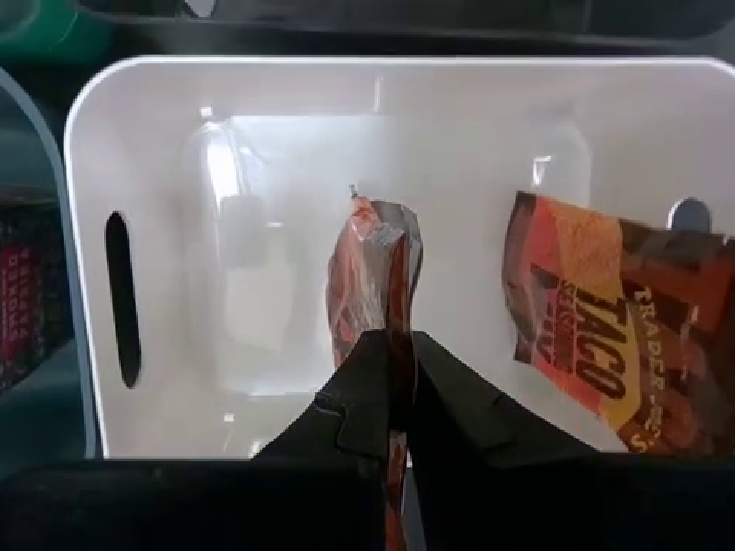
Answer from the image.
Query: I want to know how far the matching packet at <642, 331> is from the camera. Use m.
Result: 0.138 m.
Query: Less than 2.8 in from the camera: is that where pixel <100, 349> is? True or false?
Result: False.
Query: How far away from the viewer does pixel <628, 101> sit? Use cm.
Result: 17.6 cm.
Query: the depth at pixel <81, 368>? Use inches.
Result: 5.5 in.
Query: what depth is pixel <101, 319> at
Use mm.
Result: 140 mm.
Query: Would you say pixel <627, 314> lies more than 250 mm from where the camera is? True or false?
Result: False.
